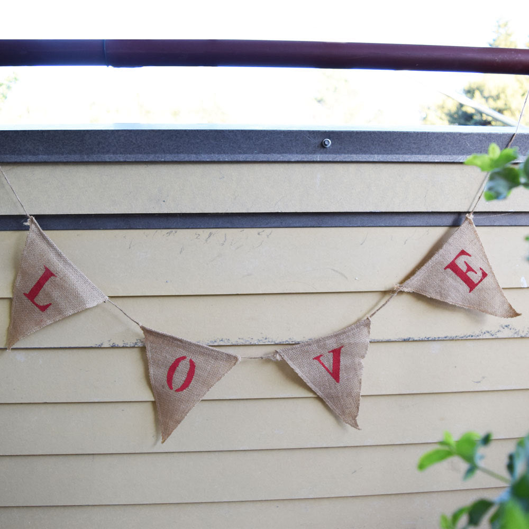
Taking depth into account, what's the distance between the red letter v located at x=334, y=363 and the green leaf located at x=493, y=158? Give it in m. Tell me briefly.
It comes to 0.52 meters.
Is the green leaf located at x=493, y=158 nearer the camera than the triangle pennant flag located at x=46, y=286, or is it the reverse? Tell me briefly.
The green leaf is closer to the camera.
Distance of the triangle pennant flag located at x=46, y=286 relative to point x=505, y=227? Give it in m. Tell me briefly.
approx 0.81 meters
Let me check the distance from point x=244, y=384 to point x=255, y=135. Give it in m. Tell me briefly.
Best guess: 0.44 meters.
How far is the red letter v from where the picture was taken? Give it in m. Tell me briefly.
That's 1.25 meters.
